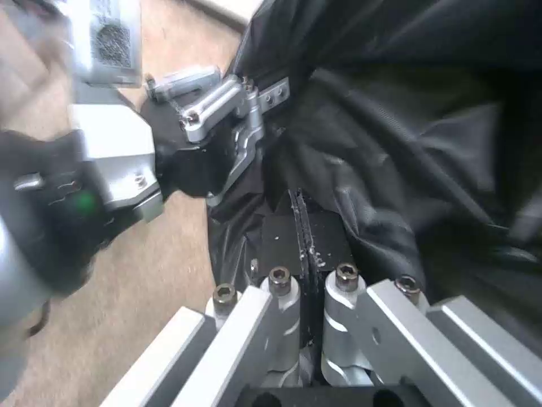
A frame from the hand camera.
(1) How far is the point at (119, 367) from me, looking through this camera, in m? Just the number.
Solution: 0.575
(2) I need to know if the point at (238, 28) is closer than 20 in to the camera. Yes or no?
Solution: No
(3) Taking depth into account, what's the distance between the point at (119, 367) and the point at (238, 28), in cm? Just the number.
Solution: 85.1
